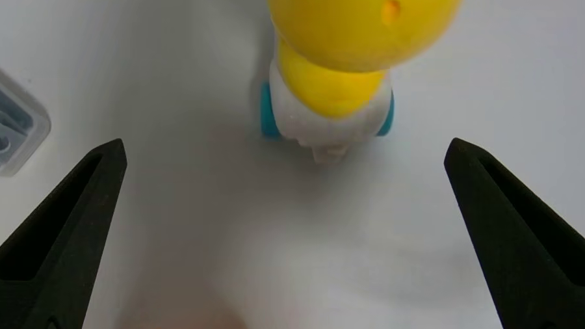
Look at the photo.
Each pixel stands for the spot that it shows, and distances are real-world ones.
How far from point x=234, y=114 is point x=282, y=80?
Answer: 5.6 centimeters.
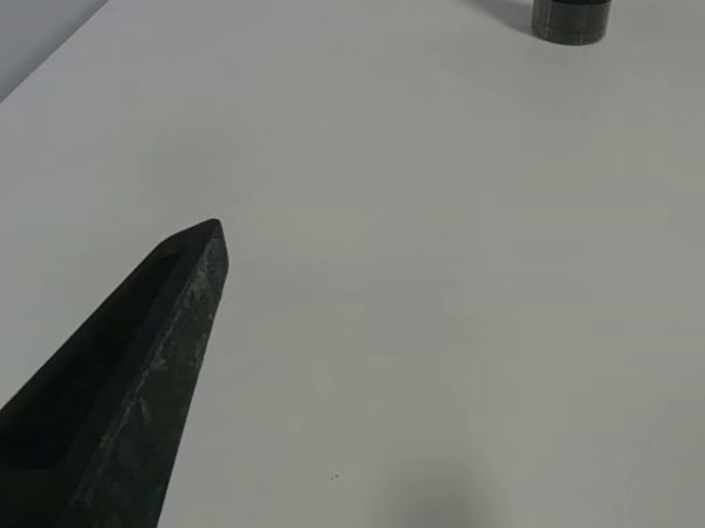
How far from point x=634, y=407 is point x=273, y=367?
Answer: 12.3 centimeters.
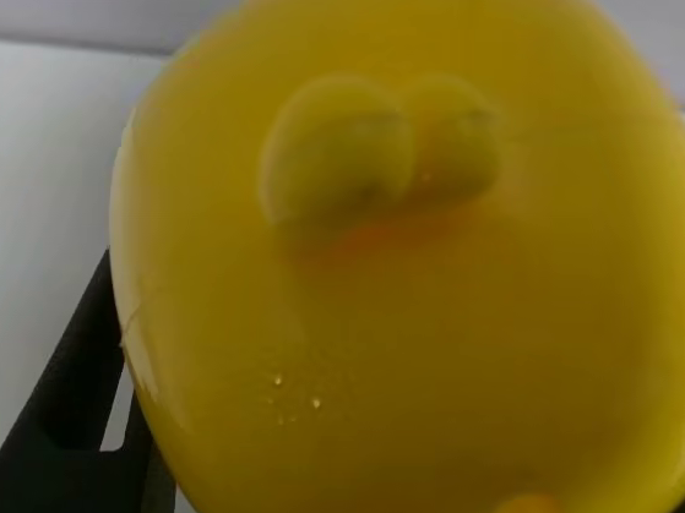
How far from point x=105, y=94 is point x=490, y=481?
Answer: 20.9 centimeters.
